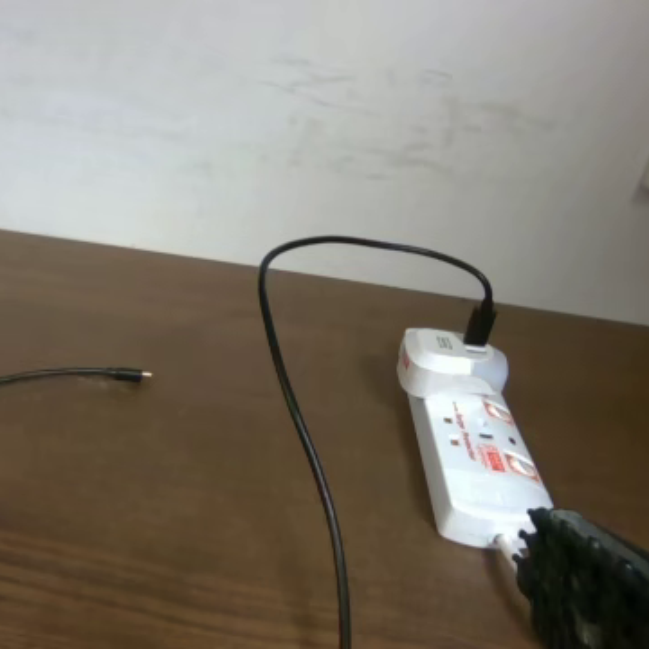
Operator: If the gripper is at the image centre, which way, left or right, must it move in the image to get away from the white socket at (478, 442)?
Robot: left
Operator: Which word, left or right, makes 'the white socket at (478, 442) is not to the ___ of the gripper' false from the camera's view?
Robot: right
